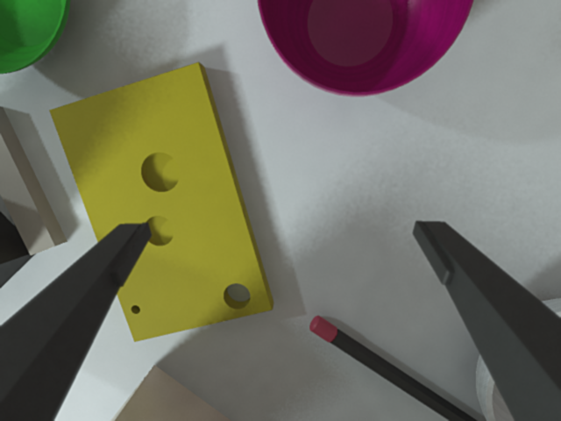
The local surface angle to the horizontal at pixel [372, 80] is 54 deg.
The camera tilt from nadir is 10 deg.
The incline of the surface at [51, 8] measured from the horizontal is 0 deg.
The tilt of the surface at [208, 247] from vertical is 90 deg.
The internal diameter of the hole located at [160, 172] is 0.02 metres.
